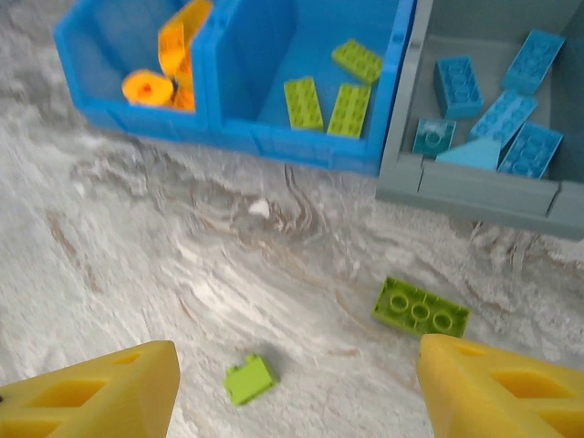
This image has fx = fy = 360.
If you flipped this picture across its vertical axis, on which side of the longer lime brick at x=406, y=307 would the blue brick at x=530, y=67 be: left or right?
left

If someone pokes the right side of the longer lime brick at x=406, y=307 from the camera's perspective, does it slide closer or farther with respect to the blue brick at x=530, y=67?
farther

